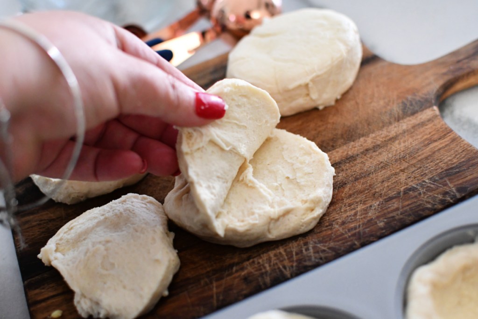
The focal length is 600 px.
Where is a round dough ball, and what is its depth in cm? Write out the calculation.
Position in the image: (263, 194)
Endpoints: (180, 226), (332, 167)
Span in pixels = sqrt((332 - 180)**2 + (226 - 167)**2) = 163 px
Actual span ~ 6.5 cm
Distance = focal length * actual span / span in pixels = 600 * 6.5 / 163 = 23.9 cm
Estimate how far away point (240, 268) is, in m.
0.231
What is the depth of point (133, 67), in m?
0.201
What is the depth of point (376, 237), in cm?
23.5
